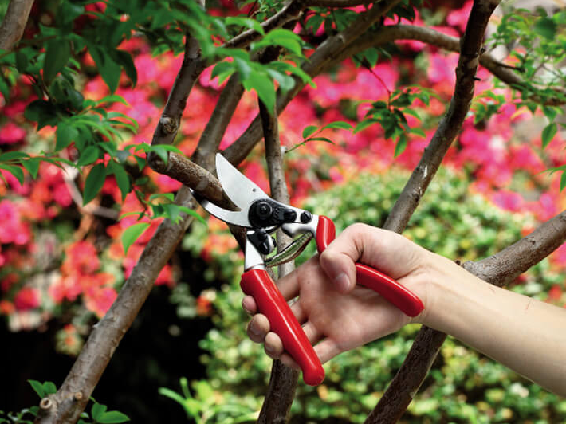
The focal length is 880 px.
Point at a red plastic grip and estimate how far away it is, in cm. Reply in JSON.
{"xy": [283, 323], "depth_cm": 73.1}
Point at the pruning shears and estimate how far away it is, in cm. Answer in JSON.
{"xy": [264, 246], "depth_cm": 76.8}
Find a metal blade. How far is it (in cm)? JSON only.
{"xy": [225, 213], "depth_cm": 77.3}
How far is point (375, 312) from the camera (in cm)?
77.7
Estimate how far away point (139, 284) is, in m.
0.897
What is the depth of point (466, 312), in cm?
75.4
